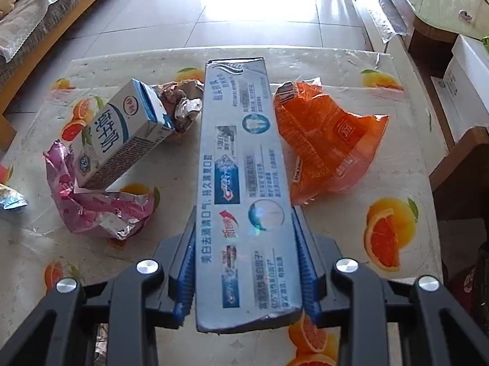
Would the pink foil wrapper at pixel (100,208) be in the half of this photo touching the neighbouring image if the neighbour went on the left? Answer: Yes.
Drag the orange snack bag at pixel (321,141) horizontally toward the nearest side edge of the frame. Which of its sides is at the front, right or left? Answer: Right.
